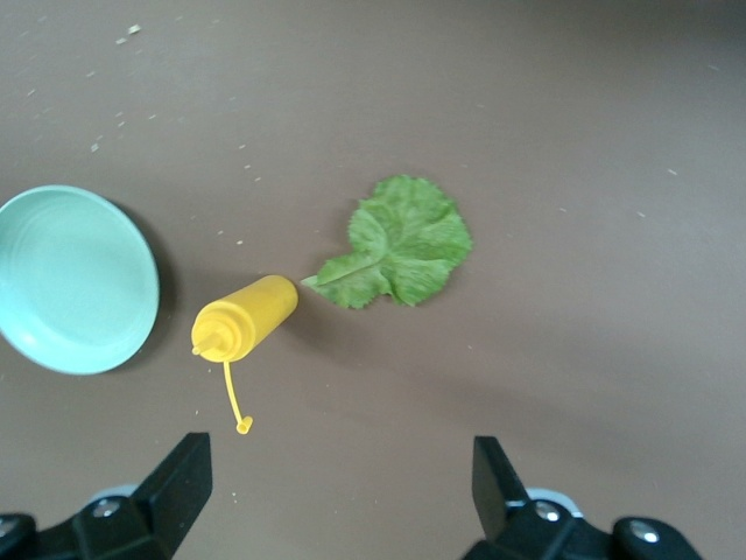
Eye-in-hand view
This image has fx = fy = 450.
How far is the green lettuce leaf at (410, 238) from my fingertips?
30.0 centimeters
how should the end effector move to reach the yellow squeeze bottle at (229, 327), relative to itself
9.3 centimeters to the left, 0.8 centimeters up, 16.3 centimeters forward
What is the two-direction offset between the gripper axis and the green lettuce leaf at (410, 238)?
4.7 centimeters to the right, 6.9 centimeters up
